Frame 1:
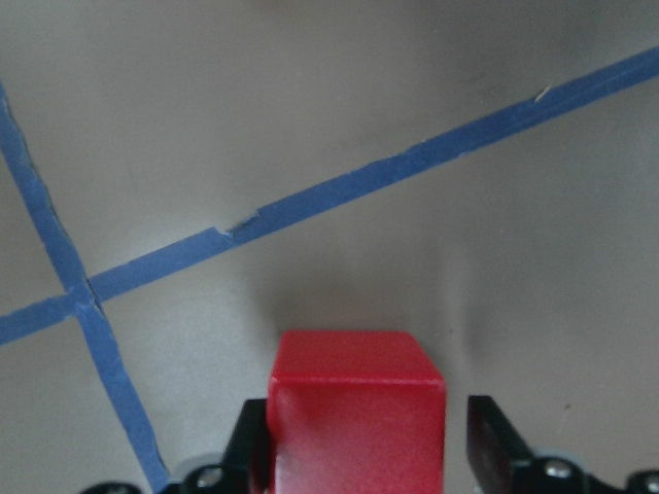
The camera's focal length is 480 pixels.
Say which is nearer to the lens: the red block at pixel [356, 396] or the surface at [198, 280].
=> red block at pixel [356, 396]
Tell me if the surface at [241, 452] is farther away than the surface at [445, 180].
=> No
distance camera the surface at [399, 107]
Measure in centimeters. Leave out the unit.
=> 17.1
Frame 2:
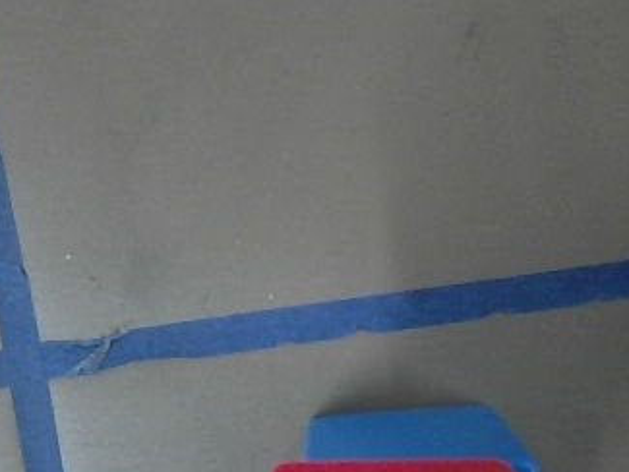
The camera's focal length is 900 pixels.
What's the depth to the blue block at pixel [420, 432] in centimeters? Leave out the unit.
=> 21.0
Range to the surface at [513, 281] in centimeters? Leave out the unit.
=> 22.8
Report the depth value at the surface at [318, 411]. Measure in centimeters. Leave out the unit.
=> 23.1
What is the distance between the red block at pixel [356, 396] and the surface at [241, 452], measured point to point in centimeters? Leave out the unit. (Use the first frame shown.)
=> 3.3
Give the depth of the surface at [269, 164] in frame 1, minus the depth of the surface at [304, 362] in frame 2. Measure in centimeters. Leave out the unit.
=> -5.9
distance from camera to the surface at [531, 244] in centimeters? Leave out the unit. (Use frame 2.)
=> 22.8
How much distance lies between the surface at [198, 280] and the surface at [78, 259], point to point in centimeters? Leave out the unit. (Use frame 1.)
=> 4.3
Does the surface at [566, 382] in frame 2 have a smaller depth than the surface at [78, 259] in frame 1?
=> No
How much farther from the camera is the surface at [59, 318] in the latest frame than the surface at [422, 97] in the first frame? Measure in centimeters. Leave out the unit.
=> 6.0
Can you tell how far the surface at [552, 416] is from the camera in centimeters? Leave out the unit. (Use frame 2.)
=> 23.0
